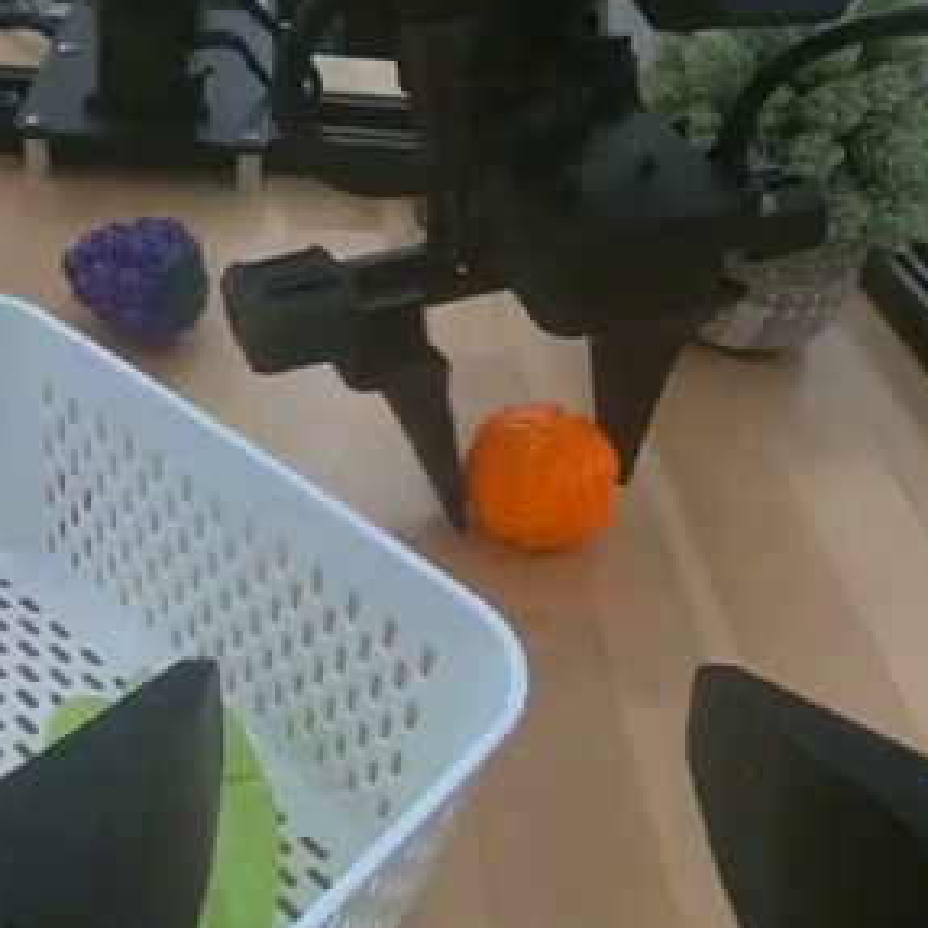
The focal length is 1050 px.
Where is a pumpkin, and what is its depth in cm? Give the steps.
Location: (544, 480)
Opposite edges: (543, 402), (543, 551)
Apparent size = 551 − 402 = 149 px
Real size ≈ 5.0 cm
Distance from the camera = focal length × real size ÷ apparent size = 1050 × 5.0 ÷ 149 = 35.2 cm
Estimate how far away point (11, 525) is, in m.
0.325
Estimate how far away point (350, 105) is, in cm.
58.8
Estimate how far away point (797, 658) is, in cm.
33.5
